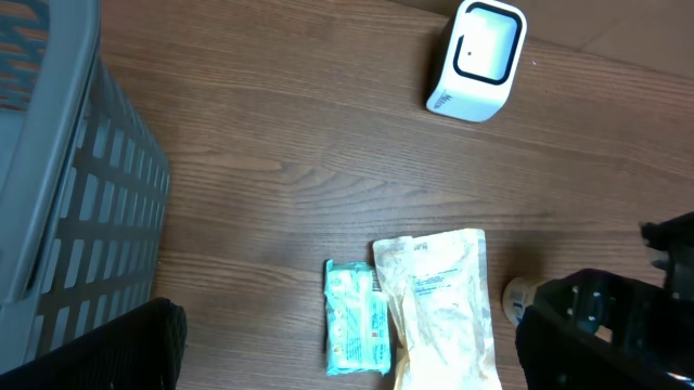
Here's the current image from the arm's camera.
Is it true or false that the teal packet near 358,342 lies on the side of the white barcode scanner opposite the left?
=> False.
With x set to the teal packet near 358,342's center column, would img[:, x:] contain the white barcode scanner's center?
=> Yes.
One statement says the grey basket near 85,164 is right of the image centre; another says it is left. Which should be rejected, the second or the first?
=> The first.
